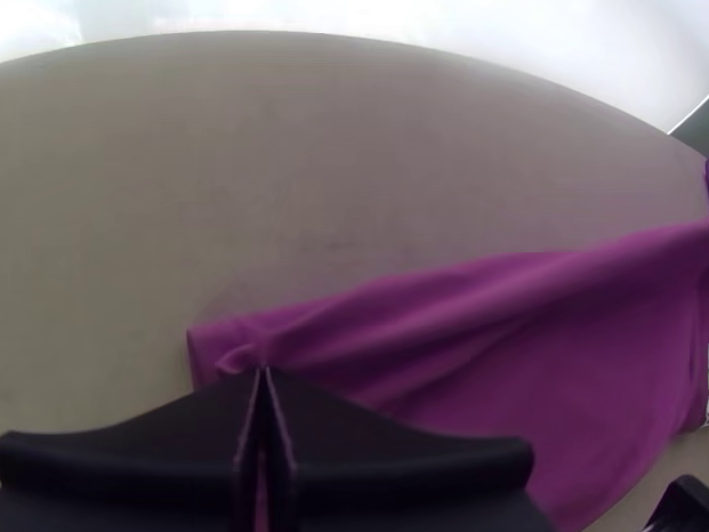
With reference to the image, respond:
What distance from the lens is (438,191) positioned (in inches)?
7.66

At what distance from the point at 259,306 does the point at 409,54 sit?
0.649 ft

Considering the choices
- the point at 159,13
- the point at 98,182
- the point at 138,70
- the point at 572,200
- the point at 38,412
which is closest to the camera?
the point at 38,412

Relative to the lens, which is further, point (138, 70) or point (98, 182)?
point (138, 70)

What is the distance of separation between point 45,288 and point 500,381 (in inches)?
7.61

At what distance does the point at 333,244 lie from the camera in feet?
0.535

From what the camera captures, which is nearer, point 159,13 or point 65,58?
point 65,58

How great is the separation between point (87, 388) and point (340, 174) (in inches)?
5.48

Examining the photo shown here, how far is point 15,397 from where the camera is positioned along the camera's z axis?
9.7 centimetres

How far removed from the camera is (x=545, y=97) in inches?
11.17

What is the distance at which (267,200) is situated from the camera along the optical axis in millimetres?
160

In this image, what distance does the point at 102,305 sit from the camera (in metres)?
0.122

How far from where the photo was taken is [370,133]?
0.194m

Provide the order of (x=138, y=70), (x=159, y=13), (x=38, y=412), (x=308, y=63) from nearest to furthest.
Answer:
(x=38, y=412)
(x=138, y=70)
(x=308, y=63)
(x=159, y=13)

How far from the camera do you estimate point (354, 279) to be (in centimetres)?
16.0

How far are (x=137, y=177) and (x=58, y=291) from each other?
0.059 metres

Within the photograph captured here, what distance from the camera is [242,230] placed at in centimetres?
15.2

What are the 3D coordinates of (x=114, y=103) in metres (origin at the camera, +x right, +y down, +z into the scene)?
(-0.112, -0.082, 0.154)

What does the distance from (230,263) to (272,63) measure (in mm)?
121

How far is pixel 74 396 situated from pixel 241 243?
87 mm

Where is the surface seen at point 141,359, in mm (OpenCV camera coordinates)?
(-74, 33, 121)

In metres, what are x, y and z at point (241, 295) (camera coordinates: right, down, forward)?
(-0.042, 0.011, 0.142)

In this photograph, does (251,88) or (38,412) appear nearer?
(38,412)
